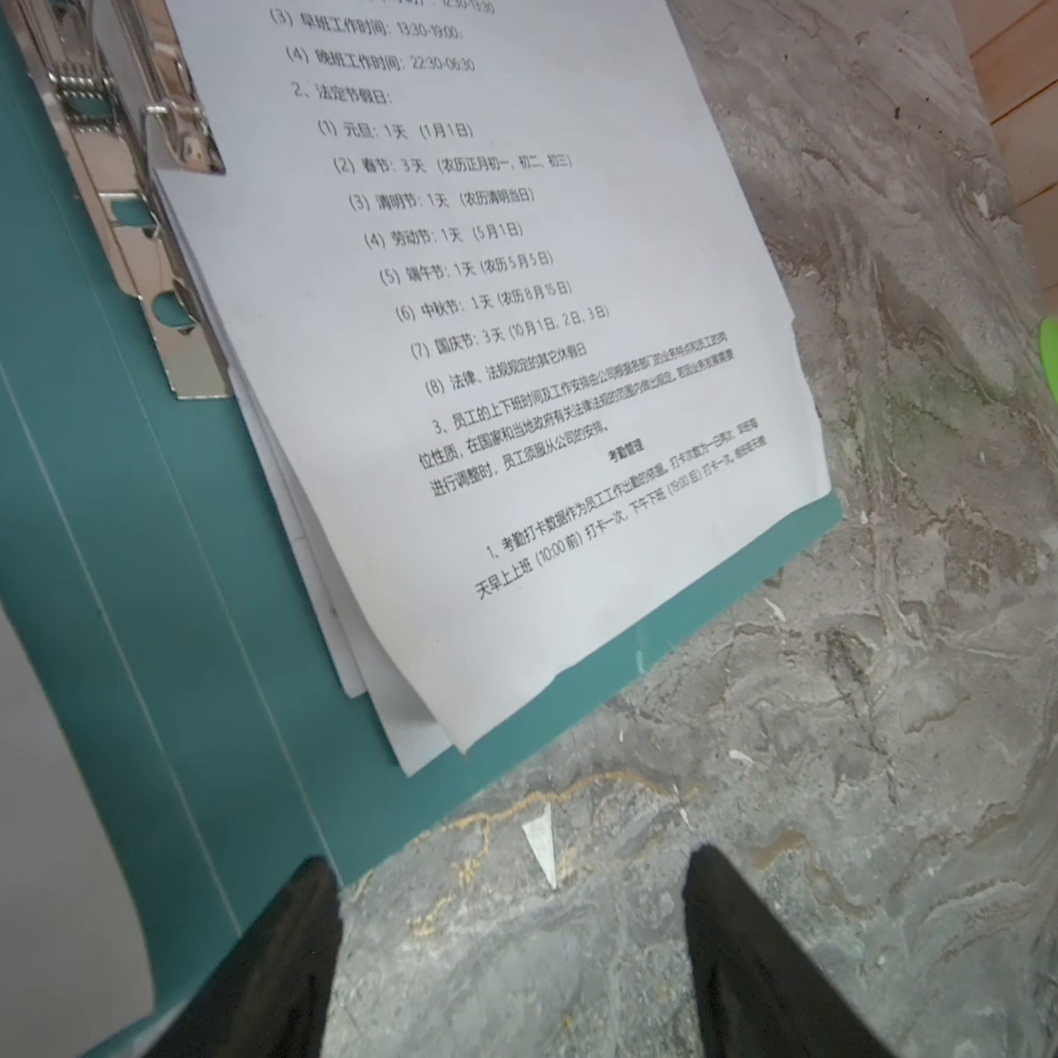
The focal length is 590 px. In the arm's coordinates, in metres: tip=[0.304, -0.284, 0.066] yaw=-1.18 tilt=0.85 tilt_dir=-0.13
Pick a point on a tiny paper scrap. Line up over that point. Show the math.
Tiny paper scrap: pixel (541, 847)
Going straight down, the gripper lands at: (395, 831)
Offset right in the image ≈ 0.043 m
Offset up in the image ≈ -0.009 m
Image right, in the arm's axes = (cos(yaw), sin(yaw)) = (cos(-1.18), sin(-1.18)) = (0.381, -0.925)
Image up, in the arm's axes = (-sin(yaw), cos(yaw)) = (0.925, 0.381)
Move = offset right · image right + offset up · image up = 0.043 · (0.381, -0.925) + (-0.009) · (0.925, 0.381) = (0.008, -0.043) m
New position = tip + move = (0.304, -0.284) + (0.008, -0.043) = (0.312, -0.327) m
Length of the move = √(0.008² + (-0.043)²) = 0.044 m
Lined up already (within 0.02 m)? 0.044 ≥ 0.02, so no
